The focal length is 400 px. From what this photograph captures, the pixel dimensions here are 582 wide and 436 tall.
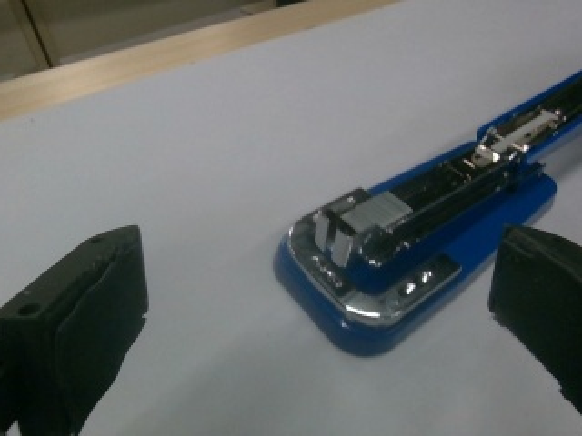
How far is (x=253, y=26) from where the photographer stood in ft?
1.239

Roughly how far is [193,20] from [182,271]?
1504 millimetres

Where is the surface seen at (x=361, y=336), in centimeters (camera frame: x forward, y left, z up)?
(12.9, -2.3, -3.9)

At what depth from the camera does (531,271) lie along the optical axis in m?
0.082

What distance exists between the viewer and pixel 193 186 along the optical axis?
0.615 ft

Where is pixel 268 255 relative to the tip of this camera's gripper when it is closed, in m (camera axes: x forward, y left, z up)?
(0.048, 0.015, -0.009)

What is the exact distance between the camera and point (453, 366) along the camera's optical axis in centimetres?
13.3

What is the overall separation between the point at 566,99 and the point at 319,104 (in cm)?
12.6

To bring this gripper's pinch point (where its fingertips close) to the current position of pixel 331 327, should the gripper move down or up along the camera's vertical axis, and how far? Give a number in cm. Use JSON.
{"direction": "down", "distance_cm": 3.1}

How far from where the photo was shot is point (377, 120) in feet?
0.764

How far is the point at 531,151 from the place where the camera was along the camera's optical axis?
0.550 ft

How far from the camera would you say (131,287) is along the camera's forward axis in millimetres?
83

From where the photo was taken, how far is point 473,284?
0.156 meters

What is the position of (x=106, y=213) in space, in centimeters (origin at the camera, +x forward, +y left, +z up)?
(17.3, 8.3, 0.2)

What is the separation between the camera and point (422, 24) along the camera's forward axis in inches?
13.25

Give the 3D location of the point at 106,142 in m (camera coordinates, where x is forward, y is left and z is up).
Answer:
(0.207, 0.100, 0.041)

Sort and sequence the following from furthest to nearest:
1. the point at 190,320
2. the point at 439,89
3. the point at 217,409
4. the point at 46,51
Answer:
the point at 46,51
the point at 439,89
the point at 190,320
the point at 217,409

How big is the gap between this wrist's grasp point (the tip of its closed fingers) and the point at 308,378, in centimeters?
4.8

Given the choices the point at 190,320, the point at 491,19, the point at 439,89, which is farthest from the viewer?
the point at 491,19

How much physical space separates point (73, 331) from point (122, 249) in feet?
0.068

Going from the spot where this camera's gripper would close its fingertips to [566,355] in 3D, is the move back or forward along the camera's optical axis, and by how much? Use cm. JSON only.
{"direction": "back", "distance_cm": 3.7}

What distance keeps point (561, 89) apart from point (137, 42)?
1.402 meters

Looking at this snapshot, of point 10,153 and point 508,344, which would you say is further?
point 10,153

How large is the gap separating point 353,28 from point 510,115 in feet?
0.617

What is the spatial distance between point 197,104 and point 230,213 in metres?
0.095

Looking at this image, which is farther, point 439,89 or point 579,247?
point 439,89
